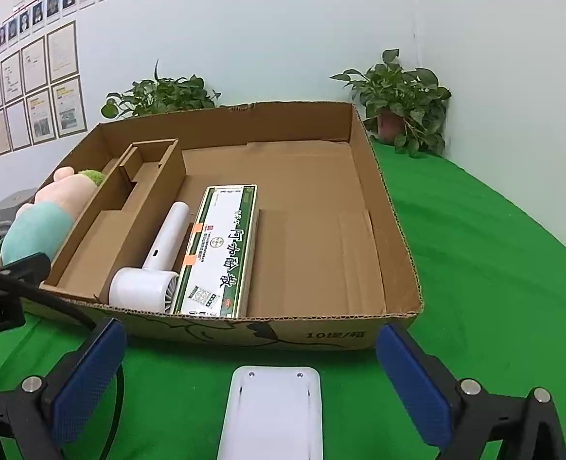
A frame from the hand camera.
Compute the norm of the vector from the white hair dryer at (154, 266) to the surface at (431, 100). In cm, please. 101.4 cm
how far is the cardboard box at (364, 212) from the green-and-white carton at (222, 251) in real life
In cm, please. 17.5 cm
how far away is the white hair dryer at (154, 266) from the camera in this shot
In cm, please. 25.9 cm
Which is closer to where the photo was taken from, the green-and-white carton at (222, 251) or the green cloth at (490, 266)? the green-and-white carton
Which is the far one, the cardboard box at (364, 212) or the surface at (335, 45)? the surface at (335, 45)
